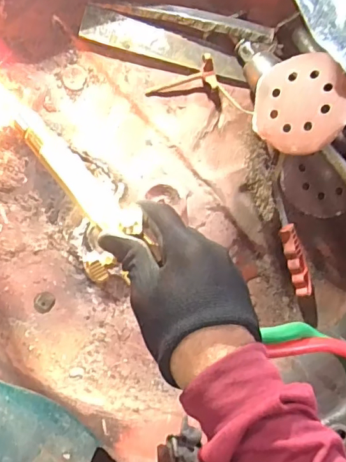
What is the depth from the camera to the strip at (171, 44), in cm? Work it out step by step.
Edge pixels: (81, 20), (243, 75)
Real span across the view ≈ 21.5 cm
Apparent span = √((243 - 81)² + (75 - 20)²) = 171 px
Focal length ≈ 470 px
Depth = focal length · real span / apparent span = 470 · 21.5 / 171 = 59.1 cm
